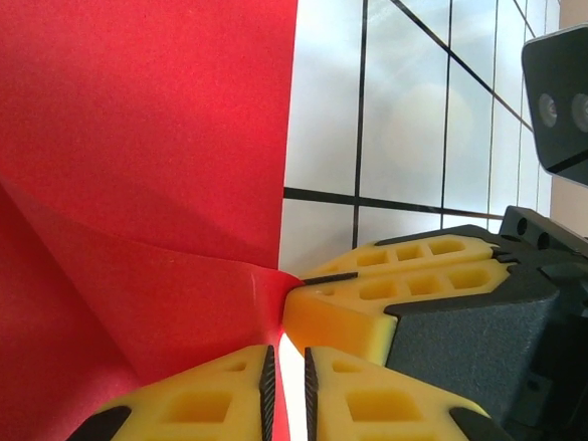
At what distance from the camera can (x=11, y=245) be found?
7.7 centimetres

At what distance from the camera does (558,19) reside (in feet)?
1.794

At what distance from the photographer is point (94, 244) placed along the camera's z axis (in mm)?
85

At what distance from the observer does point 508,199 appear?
0.375 metres

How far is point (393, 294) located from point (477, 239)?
4.0 cm

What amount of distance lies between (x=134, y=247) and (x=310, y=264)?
0.075 m

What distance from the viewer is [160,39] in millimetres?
101

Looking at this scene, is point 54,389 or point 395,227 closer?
point 54,389

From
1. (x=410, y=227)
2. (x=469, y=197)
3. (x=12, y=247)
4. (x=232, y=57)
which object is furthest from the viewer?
(x=469, y=197)

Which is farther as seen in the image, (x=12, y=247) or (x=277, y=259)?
(x=277, y=259)

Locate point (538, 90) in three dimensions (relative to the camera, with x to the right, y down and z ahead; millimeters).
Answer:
(75, -40, 122)

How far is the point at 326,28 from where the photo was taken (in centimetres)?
15.3

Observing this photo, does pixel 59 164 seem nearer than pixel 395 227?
Yes

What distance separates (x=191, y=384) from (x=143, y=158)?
5.6 cm

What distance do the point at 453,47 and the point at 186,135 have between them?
21.7 cm

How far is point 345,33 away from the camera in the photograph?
16.3cm

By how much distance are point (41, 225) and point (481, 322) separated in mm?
99

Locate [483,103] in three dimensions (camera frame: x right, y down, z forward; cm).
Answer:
(14.6, -9.0, 30.8)

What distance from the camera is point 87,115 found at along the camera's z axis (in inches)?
3.47

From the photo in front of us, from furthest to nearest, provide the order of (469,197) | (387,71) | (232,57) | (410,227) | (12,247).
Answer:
1. (469,197)
2. (410,227)
3. (387,71)
4. (232,57)
5. (12,247)

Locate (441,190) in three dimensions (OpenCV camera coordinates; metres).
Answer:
(0.092, -0.019, 0.249)

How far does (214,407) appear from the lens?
7.1 centimetres

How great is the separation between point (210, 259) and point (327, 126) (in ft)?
0.256
